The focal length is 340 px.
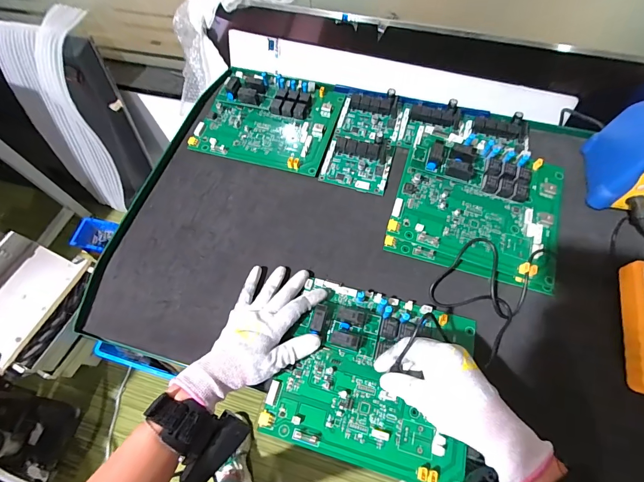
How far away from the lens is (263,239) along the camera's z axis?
45.6cm

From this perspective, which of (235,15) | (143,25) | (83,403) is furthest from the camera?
(143,25)

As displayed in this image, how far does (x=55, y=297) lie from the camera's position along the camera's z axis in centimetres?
92.0

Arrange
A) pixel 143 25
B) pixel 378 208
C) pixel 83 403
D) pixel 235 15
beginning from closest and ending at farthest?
pixel 378 208 < pixel 235 15 < pixel 83 403 < pixel 143 25

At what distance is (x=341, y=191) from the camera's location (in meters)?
0.482

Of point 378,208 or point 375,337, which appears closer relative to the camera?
point 375,337

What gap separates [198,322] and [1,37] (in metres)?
1.130

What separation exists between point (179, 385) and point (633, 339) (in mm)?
462

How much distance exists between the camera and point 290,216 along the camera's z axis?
469mm

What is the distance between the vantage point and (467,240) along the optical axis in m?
0.412

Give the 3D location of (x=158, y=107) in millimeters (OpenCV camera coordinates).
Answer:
(-573, -466, 1194)

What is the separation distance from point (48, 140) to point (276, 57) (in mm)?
895

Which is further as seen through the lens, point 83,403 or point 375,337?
point 83,403

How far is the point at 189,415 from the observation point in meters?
0.290

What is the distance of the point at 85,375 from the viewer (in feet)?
3.933

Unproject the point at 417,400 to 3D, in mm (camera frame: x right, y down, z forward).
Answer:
(85, 142, 305)

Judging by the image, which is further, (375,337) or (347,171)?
(347,171)

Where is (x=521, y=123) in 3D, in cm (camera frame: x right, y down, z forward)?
(29.5, -17.3, 50.4)

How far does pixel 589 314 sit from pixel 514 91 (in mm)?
537

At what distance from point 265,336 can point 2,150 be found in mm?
1239

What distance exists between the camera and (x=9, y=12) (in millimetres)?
1142

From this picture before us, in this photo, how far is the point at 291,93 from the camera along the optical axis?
54.2cm

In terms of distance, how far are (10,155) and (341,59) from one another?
1095 millimetres
